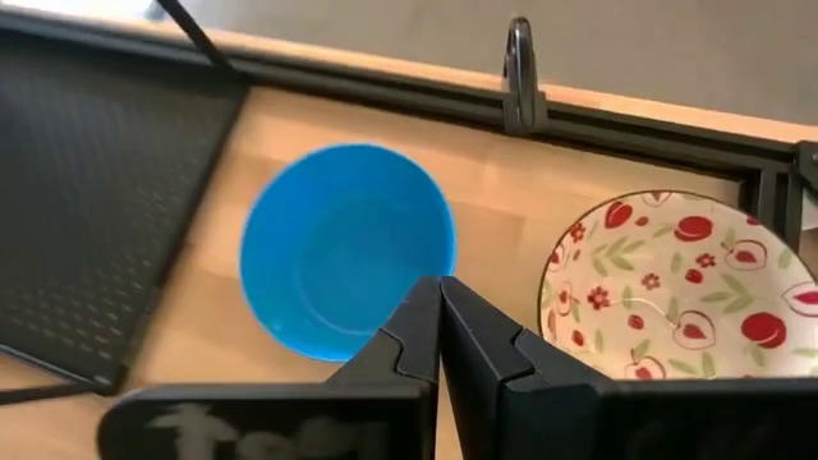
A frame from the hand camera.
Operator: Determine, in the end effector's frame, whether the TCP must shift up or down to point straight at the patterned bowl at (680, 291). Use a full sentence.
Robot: To aim directly at the patterned bowl at (680, 291), the end effector must shift, in its own frame, down.
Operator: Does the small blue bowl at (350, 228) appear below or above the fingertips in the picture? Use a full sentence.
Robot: In the picture, the small blue bowl at (350, 228) is above the fingertips.
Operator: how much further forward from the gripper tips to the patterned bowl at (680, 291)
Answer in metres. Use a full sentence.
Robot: Moving straight along its axis, the tool tip reaches the level of the patterned bowl at (680, 291) after 0.107m.
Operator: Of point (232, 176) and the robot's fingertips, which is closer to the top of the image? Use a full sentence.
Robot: Point (232, 176) is nearer the top of the image than the robot's fingertips.
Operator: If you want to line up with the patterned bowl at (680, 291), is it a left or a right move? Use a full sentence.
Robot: The patterned bowl at (680, 291) is positioned to the gripper's right.
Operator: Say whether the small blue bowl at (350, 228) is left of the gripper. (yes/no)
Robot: yes
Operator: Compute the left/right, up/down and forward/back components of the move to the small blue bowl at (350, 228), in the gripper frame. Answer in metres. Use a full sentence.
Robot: The hand-frame displacement from the fingertips to the small blue bowl at (350, 228) is 0.046m to the left, 0.035m down and 0.147m forward.
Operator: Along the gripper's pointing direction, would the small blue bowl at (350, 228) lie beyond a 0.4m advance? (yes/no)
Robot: no
